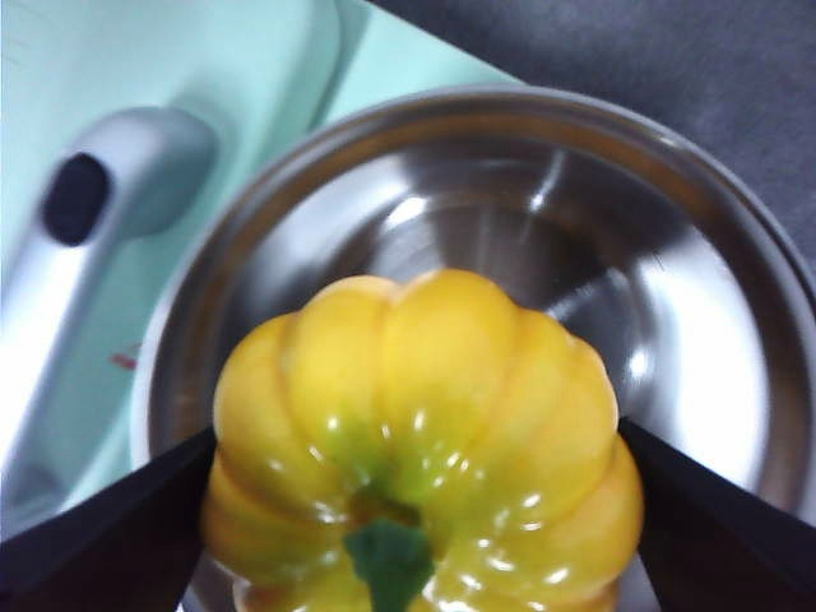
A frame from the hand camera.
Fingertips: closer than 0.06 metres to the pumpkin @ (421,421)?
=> yes
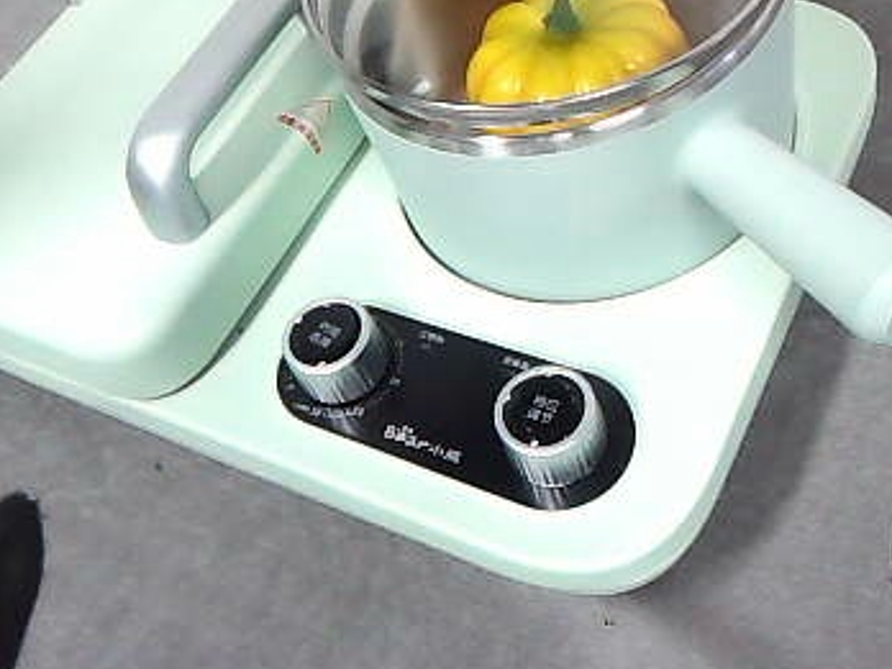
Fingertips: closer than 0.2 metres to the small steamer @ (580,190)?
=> no
